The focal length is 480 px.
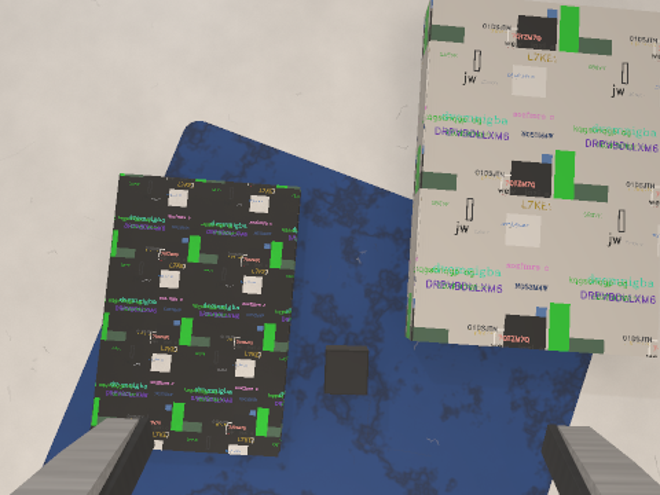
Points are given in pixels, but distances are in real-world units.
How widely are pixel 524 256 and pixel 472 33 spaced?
6.04 inches

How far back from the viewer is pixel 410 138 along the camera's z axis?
34.5 cm

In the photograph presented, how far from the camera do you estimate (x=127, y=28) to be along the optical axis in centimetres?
35.6

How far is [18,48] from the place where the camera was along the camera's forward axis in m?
0.356

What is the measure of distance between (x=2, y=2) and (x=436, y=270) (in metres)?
0.363

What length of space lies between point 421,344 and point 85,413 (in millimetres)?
232

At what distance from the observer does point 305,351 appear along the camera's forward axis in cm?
33.3

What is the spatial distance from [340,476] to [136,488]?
0.445ft

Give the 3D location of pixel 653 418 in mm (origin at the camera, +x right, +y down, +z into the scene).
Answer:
(227, 119, 324)

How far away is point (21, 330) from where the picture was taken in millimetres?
339

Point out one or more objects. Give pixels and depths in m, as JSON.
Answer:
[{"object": "book", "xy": [200, 312], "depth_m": 0.326}, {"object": "cube", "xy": [345, 370], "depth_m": 0.304}]

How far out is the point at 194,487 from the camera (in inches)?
12.89

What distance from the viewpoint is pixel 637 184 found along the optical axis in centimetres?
30.8

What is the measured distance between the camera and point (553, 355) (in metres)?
0.329

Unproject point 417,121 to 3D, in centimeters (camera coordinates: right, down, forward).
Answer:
(6.4, -9.1, 34.6)
